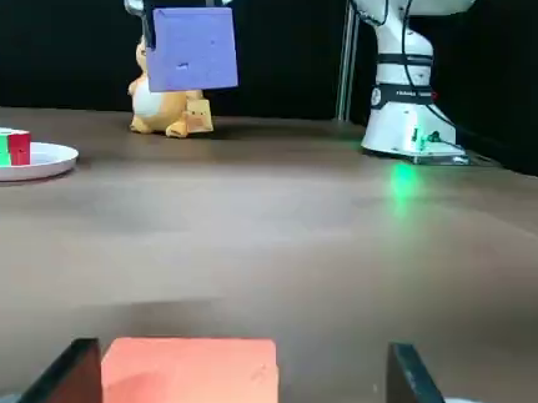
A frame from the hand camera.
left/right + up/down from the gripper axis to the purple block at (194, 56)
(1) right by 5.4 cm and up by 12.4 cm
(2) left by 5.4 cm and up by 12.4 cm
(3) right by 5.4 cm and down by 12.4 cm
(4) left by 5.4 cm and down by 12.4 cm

2

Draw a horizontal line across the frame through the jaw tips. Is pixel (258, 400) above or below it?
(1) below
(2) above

1

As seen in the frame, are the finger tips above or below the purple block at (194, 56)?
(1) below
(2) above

1

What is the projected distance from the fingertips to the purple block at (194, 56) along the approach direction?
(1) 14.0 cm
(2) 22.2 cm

2

